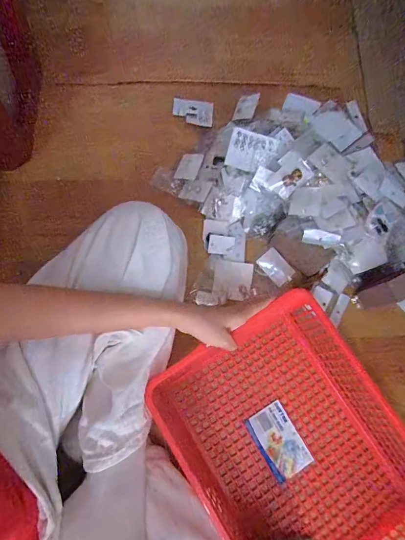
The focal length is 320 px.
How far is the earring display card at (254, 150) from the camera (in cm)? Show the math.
Endpoints: (229, 140), (275, 154)
Physical span ≈ 8.7 cm
Span in the image = √((275 − 229)² + (154 − 140)²) = 48 px
Distance = focal length × physical span ÷ span in the image = 320 × 8.7 ÷ 48 = 58.0 cm
